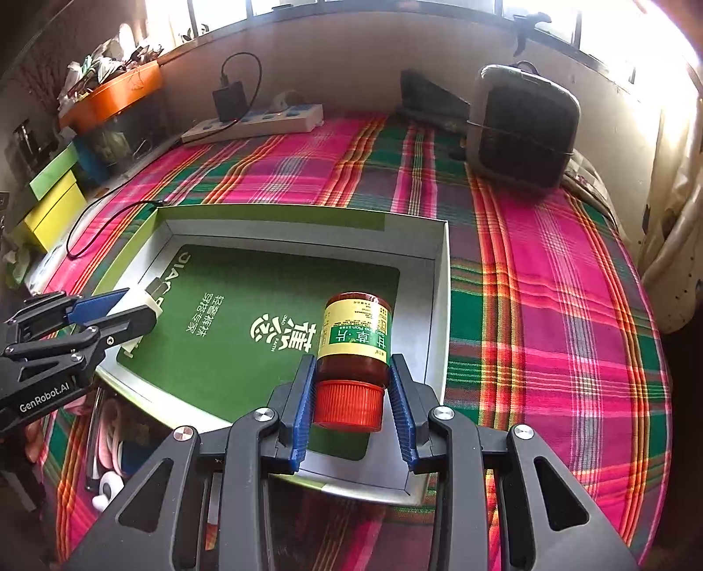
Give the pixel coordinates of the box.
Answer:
(440, 281)

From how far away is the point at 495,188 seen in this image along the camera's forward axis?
24.0 centimetres

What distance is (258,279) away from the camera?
0.177 metres

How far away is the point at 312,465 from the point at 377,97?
482 mm

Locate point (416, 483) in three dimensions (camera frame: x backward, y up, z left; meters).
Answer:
(-0.080, -0.069, -0.025)

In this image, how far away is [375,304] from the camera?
11.5cm

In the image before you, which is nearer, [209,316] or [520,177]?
[209,316]

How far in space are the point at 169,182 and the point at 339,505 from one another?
0.404 metres

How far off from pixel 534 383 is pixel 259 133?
44.5 centimetres

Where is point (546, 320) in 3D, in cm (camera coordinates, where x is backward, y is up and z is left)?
(-15.0, -1.7, -13.6)

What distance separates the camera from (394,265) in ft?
0.576

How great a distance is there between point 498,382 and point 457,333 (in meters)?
0.039

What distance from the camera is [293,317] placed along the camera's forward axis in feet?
0.521

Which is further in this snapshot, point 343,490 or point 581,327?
point 581,327

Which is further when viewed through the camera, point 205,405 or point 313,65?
point 313,65

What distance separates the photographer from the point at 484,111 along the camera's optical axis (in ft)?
0.625

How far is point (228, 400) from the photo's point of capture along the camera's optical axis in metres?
0.131

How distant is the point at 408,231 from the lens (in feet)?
0.527
